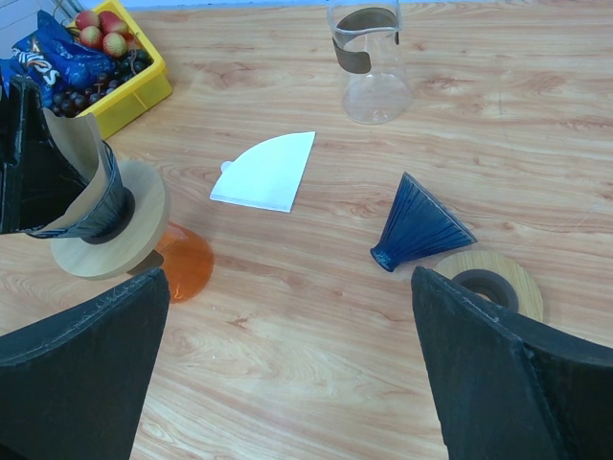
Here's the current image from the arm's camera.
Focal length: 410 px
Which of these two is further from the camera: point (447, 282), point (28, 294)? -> point (28, 294)
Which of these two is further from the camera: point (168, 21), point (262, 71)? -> point (168, 21)
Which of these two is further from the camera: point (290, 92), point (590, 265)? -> point (290, 92)
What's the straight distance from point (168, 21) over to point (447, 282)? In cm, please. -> 77.4 centimetres
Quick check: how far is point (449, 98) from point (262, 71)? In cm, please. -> 27.0 centimetres
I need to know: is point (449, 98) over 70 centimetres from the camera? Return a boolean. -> false
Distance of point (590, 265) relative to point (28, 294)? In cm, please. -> 65.0 centimetres
